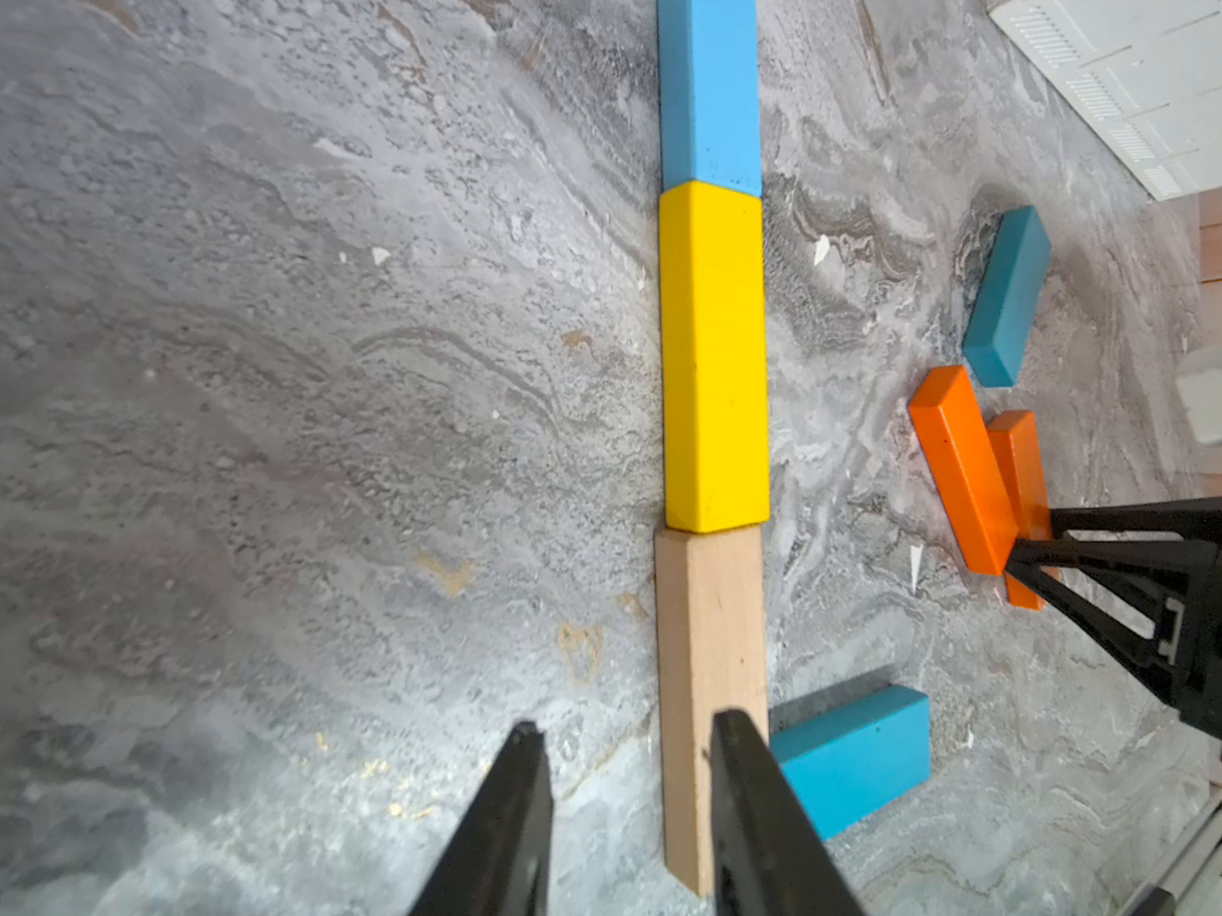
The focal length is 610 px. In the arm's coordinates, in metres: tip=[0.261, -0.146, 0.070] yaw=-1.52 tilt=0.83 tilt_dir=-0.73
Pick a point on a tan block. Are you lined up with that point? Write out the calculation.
Tan block: pixel (709, 636)
Going straight down, the gripper lands at: (479, 645)
Error right in the picture ≈ 0.059 m
Error up in the picture ≈ -0.006 m
Picture right, in the arm's axes = (cos(yaw), sin(yaw)) = (cos(-1.52), sin(-1.52)) = (0.051, -0.999)
Picture up, in the arm's axes = (-sin(yaw), cos(yaw)) = (0.999, 0.051)
Move = error right × picture right + error up × picture up = 0.059 × (0.051, -0.999) + (-0.006) × (0.999, 0.051) = (-0.003, -0.059) m
New position = tip + move = (0.261, -0.146) + (-0.003, -0.059) = (0.258, -0.205) m
Length of the move = √((-0.003)² + (-0.059)²) = 0.059 m
Lined up (within 0.02 m)? 0.059 ≥ 0.02, so no
